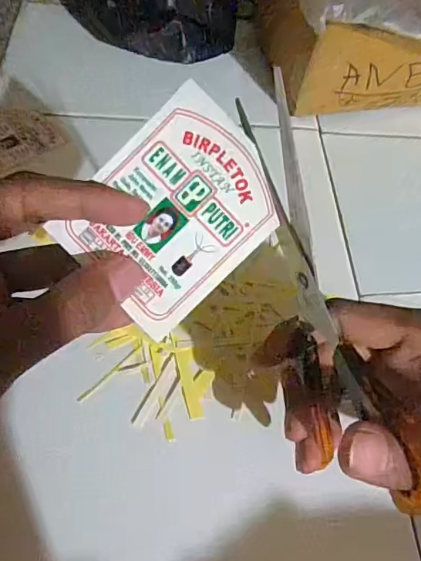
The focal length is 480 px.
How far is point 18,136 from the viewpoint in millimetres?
376

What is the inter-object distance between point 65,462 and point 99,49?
37.4 cm

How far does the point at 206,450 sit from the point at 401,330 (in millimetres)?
124

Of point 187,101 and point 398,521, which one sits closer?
point 187,101

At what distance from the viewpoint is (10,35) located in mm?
442

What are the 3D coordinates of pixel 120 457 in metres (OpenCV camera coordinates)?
(-0.048, 0.094, 0.252)

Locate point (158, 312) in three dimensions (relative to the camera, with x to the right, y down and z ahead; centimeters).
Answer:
(-2.1, 1.3, 18.8)

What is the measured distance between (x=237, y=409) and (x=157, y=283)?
11.7cm

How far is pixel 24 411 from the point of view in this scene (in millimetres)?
256

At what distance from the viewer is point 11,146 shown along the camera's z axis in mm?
369

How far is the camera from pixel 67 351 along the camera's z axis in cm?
27.8

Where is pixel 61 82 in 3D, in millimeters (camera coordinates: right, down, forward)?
(-130, -173, 418)

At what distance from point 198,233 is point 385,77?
0.913ft

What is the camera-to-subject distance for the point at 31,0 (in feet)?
1.553

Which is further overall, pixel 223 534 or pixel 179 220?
pixel 223 534

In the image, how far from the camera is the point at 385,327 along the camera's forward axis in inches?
8.05

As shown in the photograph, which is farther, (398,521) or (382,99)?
(382,99)

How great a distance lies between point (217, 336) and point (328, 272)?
333 mm

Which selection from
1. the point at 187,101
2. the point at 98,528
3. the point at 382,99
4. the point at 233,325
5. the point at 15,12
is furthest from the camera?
the point at 15,12

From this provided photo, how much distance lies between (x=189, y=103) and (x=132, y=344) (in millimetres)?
153

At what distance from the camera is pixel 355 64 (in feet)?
1.218

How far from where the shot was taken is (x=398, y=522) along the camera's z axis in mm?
249

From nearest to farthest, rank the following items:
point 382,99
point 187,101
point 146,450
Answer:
1. point 187,101
2. point 146,450
3. point 382,99
